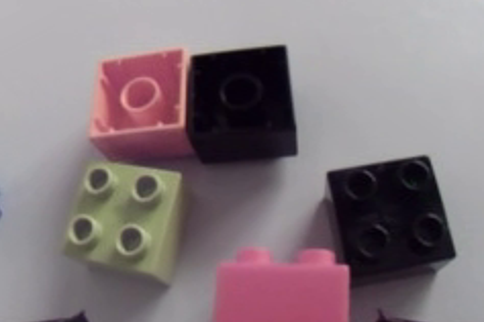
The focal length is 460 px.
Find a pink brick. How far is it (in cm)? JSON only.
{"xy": [282, 300], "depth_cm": 10.7}
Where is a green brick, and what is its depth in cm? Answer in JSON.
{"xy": [129, 208], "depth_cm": 13.5}
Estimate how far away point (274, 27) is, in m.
0.172
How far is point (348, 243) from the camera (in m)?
0.122
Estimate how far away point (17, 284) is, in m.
0.154
